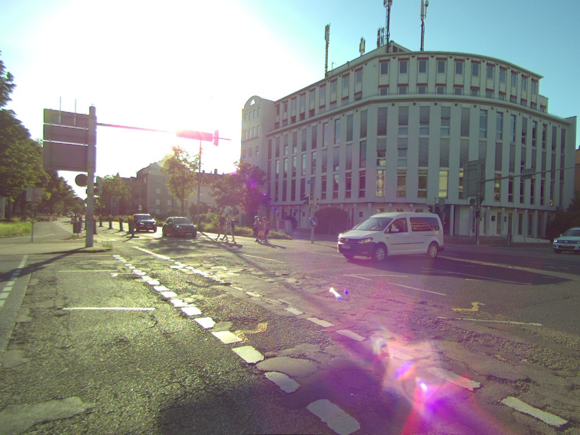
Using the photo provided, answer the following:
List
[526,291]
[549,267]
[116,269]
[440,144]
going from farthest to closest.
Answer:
[440,144]
[549,267]
[116,269]
[526,291]

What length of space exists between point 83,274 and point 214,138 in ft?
43.6

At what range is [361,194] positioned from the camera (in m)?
44.3

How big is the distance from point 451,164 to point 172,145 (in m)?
33.1

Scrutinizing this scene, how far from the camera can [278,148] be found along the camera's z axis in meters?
59.4

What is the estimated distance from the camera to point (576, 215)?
141ft

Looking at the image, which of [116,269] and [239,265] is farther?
[239,265]

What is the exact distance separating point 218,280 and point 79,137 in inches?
513

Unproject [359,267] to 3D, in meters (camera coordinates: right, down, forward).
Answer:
(2.03, 1.41, 10.42)

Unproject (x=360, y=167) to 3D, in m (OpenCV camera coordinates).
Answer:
(8.73, -5.94, 44.47)

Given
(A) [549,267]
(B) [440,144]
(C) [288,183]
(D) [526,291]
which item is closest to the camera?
(D) [526,291]

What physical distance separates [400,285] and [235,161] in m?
54.1

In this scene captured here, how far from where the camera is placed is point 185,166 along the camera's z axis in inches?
1736

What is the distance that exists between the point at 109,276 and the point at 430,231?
11.7 m

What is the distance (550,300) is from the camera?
6.69 metres

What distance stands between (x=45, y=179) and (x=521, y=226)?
7294cm

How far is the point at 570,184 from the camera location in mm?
50423

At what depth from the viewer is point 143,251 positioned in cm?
1392

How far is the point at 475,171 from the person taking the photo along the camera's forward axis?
98.5 feet

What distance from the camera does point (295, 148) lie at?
55535 millimetres

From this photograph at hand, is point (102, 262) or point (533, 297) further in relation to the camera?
point (102, 262)

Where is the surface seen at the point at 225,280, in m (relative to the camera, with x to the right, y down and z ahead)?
(-1.49, 1.40, 8.21)

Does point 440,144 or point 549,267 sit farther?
point 440,144
